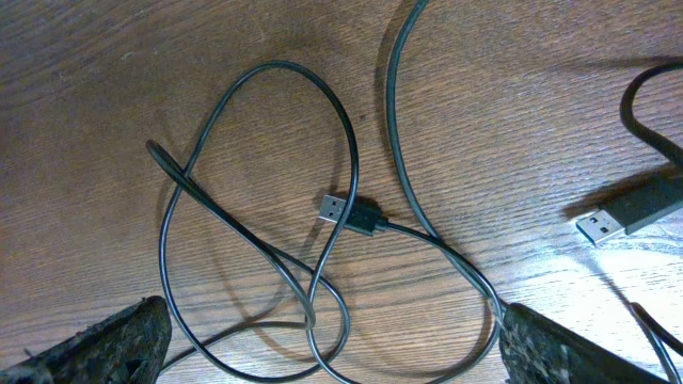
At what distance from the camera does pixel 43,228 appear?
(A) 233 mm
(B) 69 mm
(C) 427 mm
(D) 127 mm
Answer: A
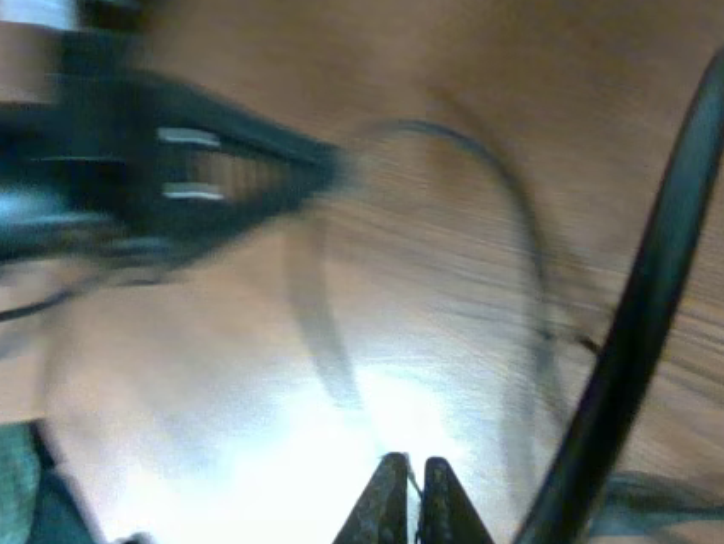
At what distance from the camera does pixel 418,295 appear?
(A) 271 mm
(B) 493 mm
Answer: A
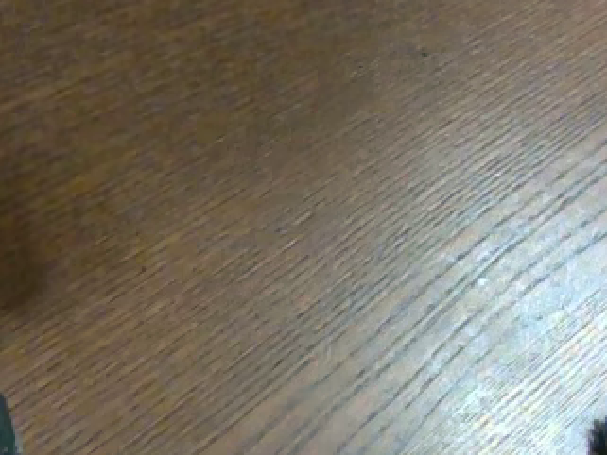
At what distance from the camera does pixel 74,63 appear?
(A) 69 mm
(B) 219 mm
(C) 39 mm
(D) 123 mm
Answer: D
